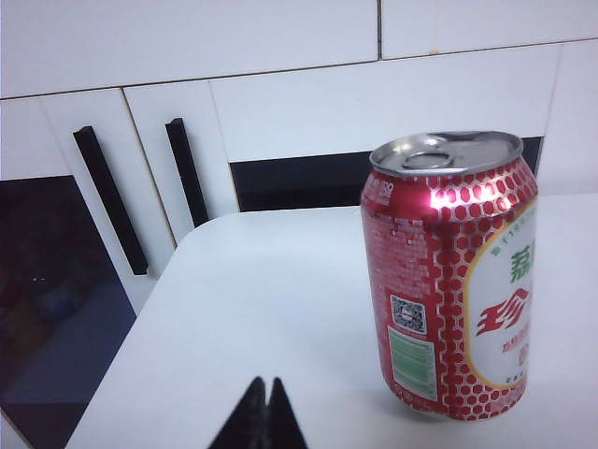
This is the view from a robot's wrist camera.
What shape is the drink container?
A cylinder
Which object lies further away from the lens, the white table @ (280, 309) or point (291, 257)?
point (291, 257)
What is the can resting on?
The can is resting on a white table.
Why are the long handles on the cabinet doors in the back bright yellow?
The handles on the cabinet doors are black, not yellow.
